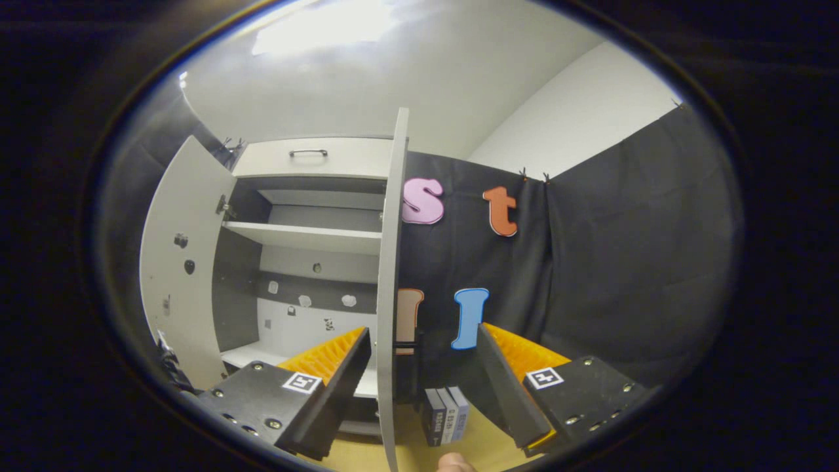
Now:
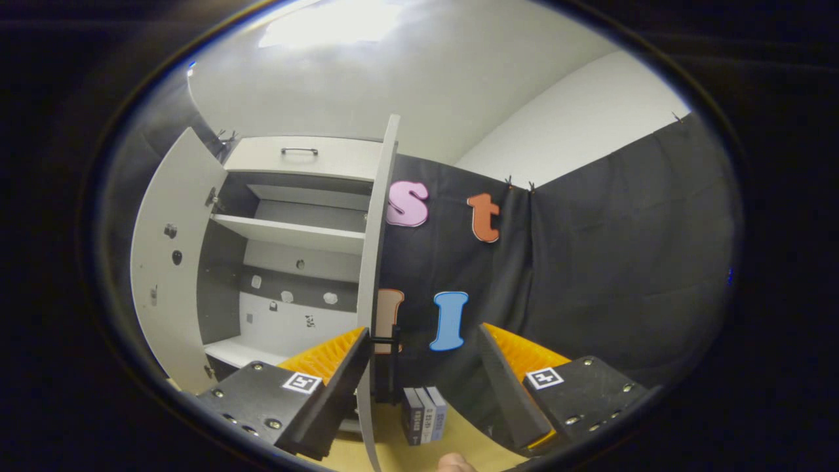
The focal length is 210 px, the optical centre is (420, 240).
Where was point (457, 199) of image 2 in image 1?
[473, 194]
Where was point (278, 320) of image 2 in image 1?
[296, 325]
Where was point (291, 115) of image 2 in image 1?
[297, 120]
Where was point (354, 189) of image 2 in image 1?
[367, 189]
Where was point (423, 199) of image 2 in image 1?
[438, 195]
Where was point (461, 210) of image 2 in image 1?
[477, 204]
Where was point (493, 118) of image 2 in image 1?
[501, 111]
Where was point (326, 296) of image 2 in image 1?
[345, 299]
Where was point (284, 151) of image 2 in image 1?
[293, 153]
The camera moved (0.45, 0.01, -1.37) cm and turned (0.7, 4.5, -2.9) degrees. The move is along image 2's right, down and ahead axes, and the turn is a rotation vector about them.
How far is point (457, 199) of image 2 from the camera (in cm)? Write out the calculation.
Match in image 1: (473, 194)
Lens distortion: small
With the camera's turn undone = (473, 194) rotated by (-0.7, -4.5, 2.9) degrees = (458, 200)
Parallax in x = 458 - 457 = 1 px, too small to triangulate
Depth ≈ 90.4 cm
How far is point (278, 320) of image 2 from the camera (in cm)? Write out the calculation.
Match in image 1: (296, 325)
Lens distortion: too large to triangulate
Depth ≈ 57.4 cm
